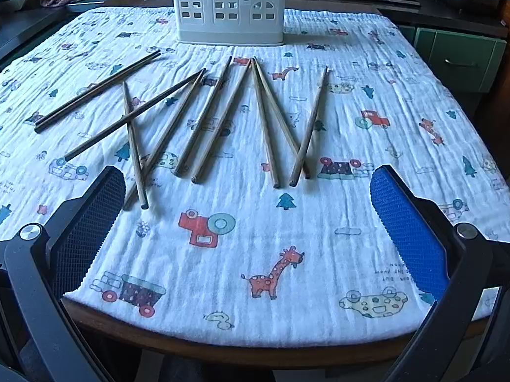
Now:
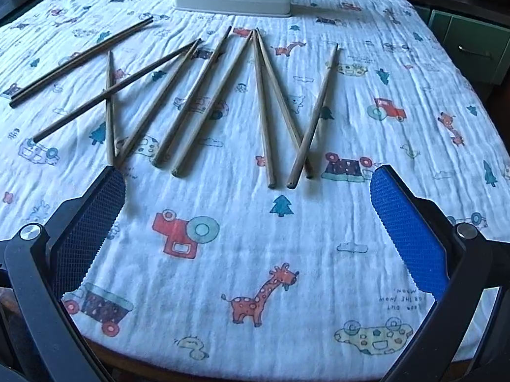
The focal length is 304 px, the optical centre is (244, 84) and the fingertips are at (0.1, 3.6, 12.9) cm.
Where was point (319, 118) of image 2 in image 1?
[313, 130]
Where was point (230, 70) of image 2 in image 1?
[234, 94]
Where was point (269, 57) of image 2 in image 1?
[267, 82]
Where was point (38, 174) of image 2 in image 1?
[69, 189]
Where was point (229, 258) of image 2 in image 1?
[245, 245]
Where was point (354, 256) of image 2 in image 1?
[350, 238]
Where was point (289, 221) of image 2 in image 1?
[293, 213]
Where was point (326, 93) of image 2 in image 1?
[318, 109]
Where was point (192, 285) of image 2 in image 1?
[215, 269]
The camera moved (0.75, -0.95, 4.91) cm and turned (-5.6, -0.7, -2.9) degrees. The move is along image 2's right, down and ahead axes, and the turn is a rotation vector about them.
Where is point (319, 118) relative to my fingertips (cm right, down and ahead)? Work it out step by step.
In image 1: (313, 130)
Lens distortion: small
With the camera's turn undone = (313, 130) rotated by (5.6, 0.7, 2.9) degrees = (315, 104)
Parallax in y = 104 - 118 = -14 px
Pixels from centre = 104 - 84 = 20 px
Depth = (focal length * move down - pixels from centre * move ahead) / parallax = (304 * (-0.95) - 20 * 4.91) / (-14) = (-288.8 - 98.2) / (-14) = -387 / (-14) = 27.6 cm
Right of the camera: about 7.0 cm
Down from the camera: about 3.2 cm
From the fingertips = (right, down, depth) - fingertips = (7.0, 3.2, 27.6) - (0.1, 3.6, 12.9) = (6.9, -0.4, 14.7) cm
Would the fingertips close on that exact spot? no
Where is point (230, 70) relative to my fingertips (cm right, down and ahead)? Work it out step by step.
In image 1: (234, 94)
Lens distortion: small
With the camera's turn undone = (234, 94) rotated by (5.6, 0.7, 2.9) degrees = (238, 64)
Parallax in x = 238 - 230 = 8 px, too small to triangulate
Depth by eye: about 32.9 cm
Right of the camera = (x - centre x) * depth / focal length = (230 - 244) * 32.9 / 304 = -1.5 cm
Down from the camera = (y - centre y) * depth / focal length = (70 - 84) * 32.9 / 304 = -1.5 cm
From the fingertips = (right, down, depth) - fingertips = (-1.5, -1.5, 32.9) - (0.1, 3.6, 12.9) = (-1.6, -5.1, 20.0) cm
Would the fingertips close on that exact spot? no
